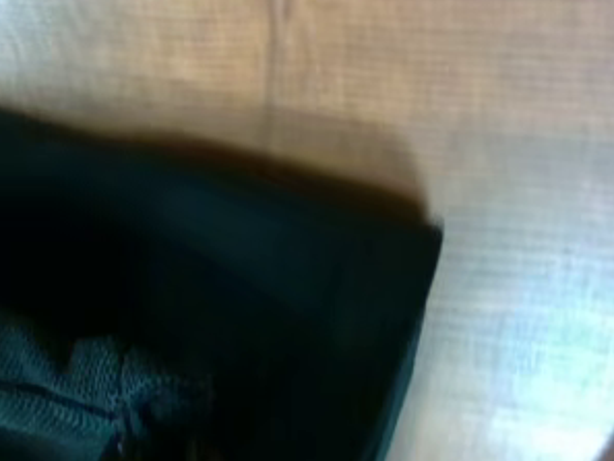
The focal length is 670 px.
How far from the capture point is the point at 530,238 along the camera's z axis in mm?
171

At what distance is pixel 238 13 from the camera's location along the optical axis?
0.486 ft

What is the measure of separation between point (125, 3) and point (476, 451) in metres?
0.156

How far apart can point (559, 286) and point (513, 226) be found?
0.067 ft

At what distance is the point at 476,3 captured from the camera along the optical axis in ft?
0.479

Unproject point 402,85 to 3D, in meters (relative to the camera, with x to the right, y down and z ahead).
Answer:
(0.020, -0.032, 0.155)

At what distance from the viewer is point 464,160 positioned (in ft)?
0.534

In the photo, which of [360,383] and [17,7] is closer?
[17,7]

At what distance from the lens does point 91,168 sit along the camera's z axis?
6.44 inches

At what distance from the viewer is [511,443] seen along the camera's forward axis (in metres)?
0.202

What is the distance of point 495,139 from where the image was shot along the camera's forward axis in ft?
0.525

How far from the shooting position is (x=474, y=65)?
15.2cm

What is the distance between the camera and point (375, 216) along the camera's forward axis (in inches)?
6.68

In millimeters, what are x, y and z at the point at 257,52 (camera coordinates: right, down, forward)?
(-12, -40, 152)

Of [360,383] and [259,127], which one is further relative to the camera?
[360,383]

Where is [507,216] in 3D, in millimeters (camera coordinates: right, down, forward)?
(46, -4, 169)

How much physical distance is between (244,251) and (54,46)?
0.069 m

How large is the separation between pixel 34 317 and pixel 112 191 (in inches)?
1.79

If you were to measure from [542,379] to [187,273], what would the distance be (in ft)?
0.319

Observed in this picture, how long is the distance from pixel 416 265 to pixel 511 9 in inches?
2.44
